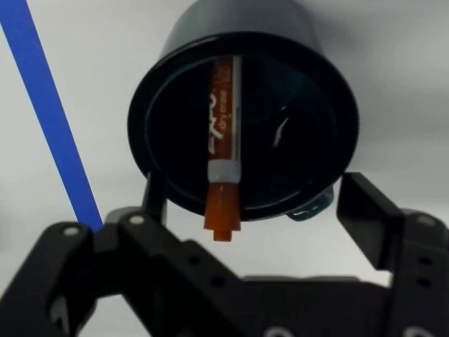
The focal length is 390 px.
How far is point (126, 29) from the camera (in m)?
0.25
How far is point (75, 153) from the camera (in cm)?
31.6
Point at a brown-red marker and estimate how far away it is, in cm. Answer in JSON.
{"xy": [224, 123], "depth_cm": 19.0}
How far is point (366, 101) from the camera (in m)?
0.26
